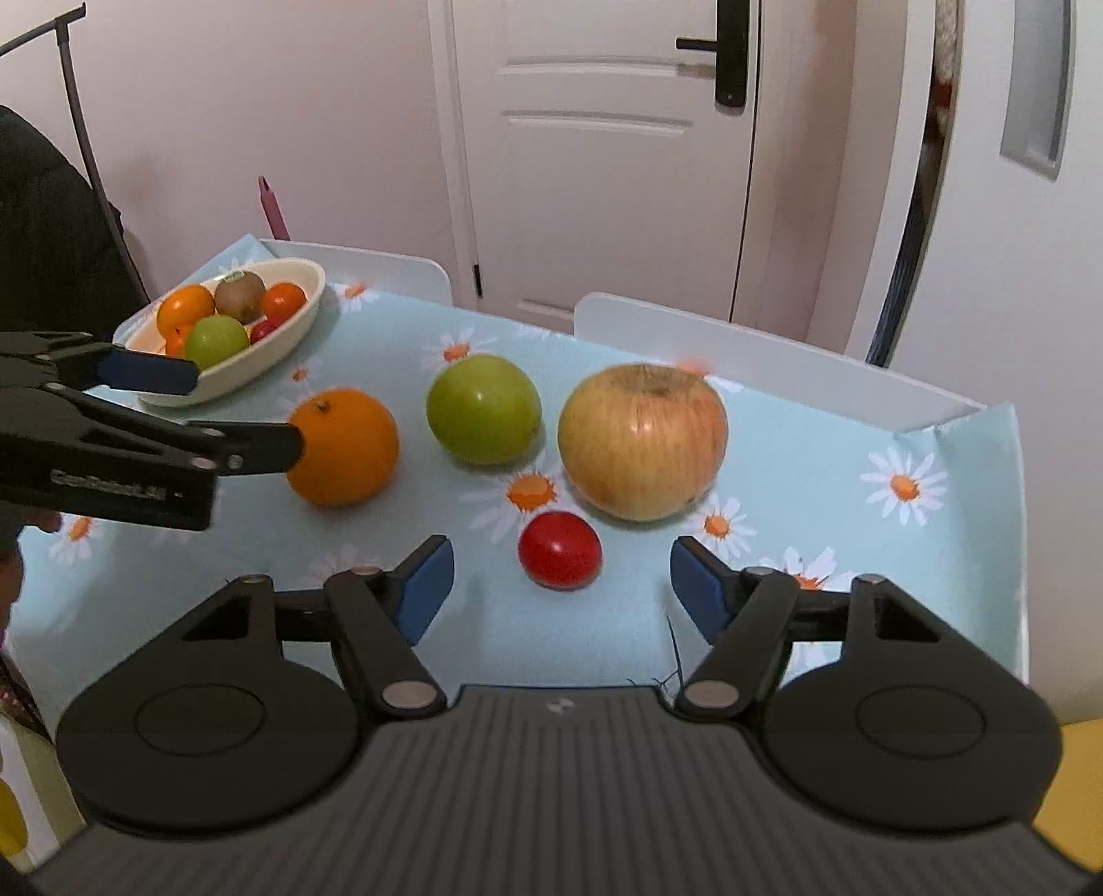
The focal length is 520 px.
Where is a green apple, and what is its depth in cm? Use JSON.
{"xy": [480, 406], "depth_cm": 23.5}
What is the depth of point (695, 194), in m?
1.058
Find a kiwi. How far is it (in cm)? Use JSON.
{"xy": [239, 297], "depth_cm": 37.0}
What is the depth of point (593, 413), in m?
0.206
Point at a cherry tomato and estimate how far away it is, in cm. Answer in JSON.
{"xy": [560, 546], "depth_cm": 19.8}
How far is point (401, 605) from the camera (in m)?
0.098
